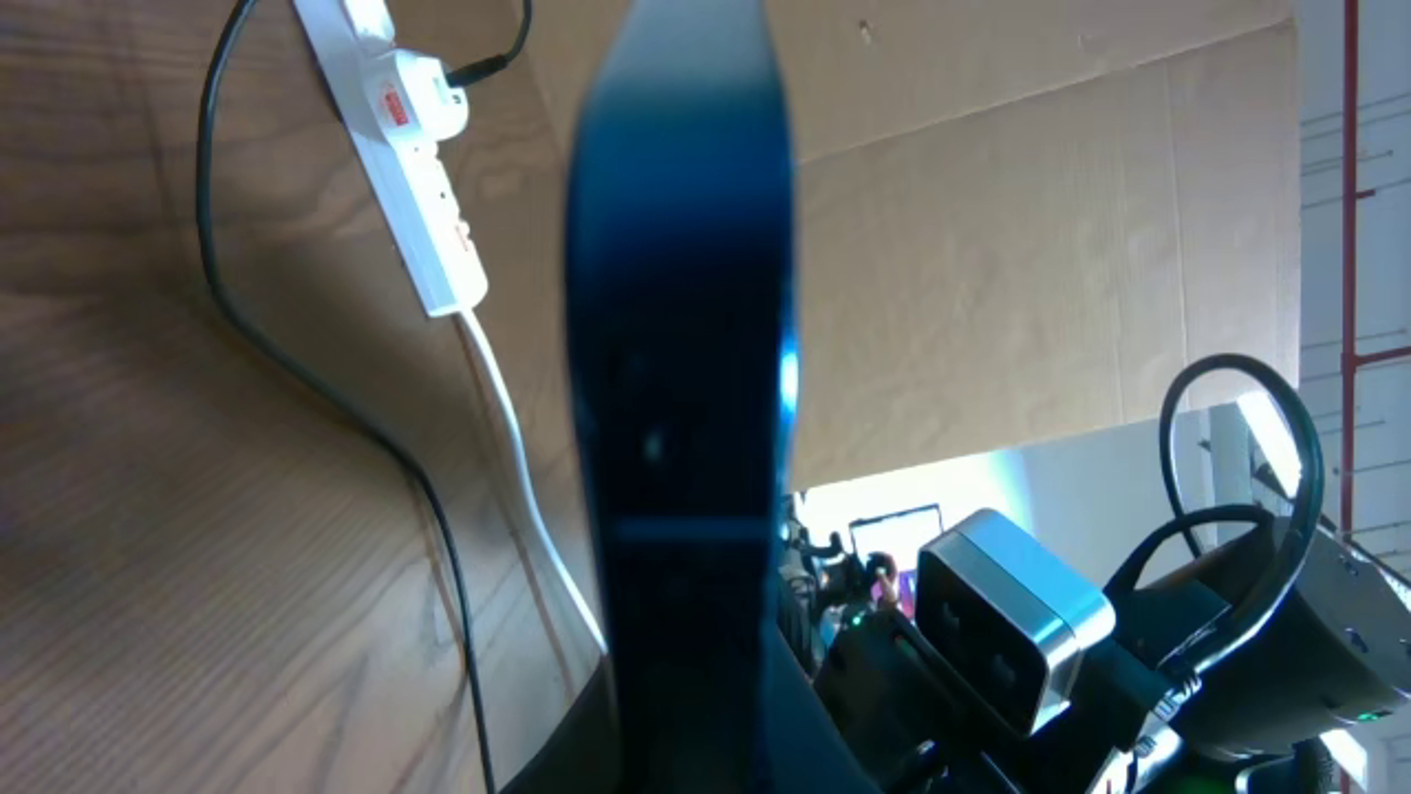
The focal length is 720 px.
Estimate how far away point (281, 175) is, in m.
0.350
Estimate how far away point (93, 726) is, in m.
0.213
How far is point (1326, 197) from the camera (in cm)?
304.0
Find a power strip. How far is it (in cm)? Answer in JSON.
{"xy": [349, 31], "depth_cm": 38.8}
